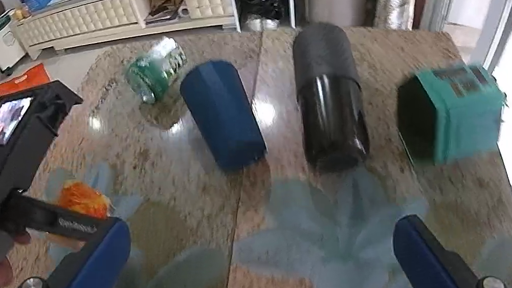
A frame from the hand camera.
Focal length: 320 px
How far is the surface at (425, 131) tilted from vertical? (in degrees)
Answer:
1
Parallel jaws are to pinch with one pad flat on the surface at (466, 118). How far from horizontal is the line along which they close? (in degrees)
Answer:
32
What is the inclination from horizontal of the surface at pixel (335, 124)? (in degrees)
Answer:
14
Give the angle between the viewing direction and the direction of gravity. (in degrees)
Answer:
36
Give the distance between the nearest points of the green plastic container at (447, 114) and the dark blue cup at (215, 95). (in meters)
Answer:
0.149
